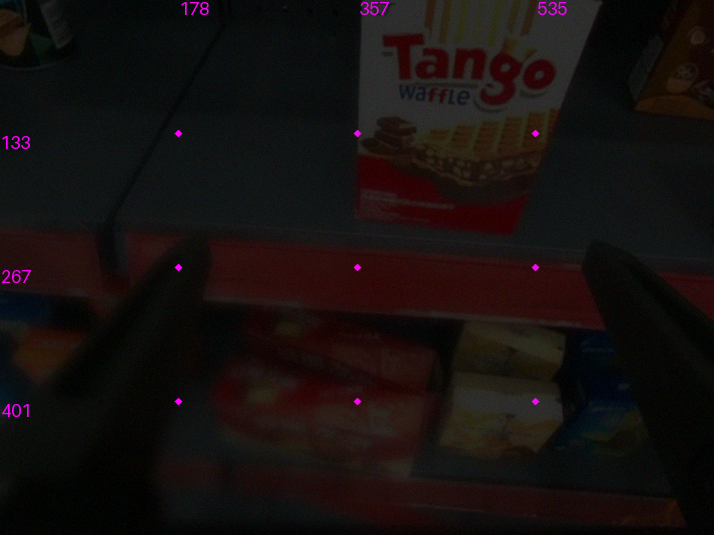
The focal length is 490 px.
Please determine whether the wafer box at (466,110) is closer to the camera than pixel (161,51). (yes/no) Yes.
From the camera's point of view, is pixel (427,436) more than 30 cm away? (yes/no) Yes.
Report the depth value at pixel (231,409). 57.6 cm.
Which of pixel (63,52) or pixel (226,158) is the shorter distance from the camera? Pixel (226,158).
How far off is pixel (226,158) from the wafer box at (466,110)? 18.2 cm.
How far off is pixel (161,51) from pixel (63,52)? 8.0 cm.
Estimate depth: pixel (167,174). 33.5 cm.
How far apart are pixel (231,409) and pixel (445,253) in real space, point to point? 38.5 cm.
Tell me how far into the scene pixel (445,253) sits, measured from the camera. 30.0 cm.
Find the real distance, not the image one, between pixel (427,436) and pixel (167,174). 48.4 cm.
